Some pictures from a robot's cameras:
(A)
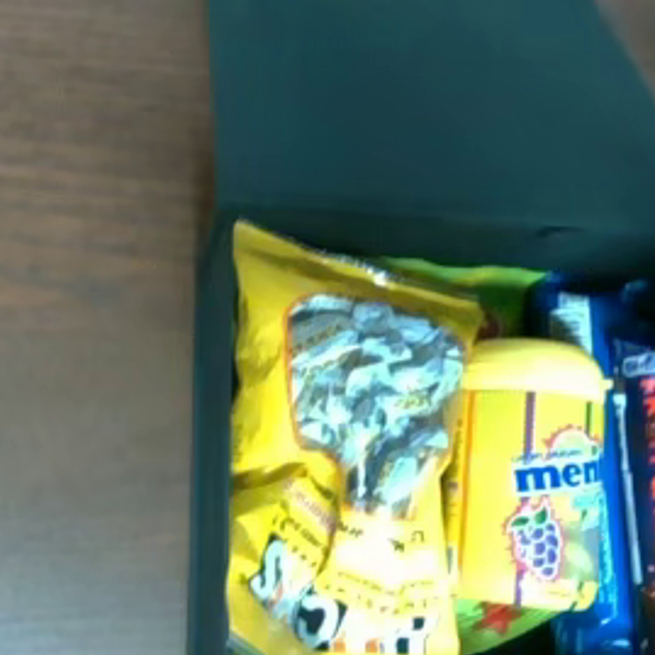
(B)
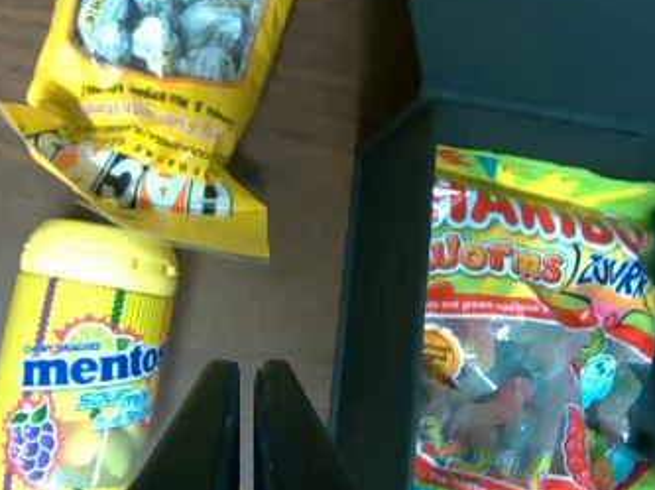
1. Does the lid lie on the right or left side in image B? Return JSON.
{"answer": "left"}
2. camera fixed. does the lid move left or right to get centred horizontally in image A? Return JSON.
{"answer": "left"}
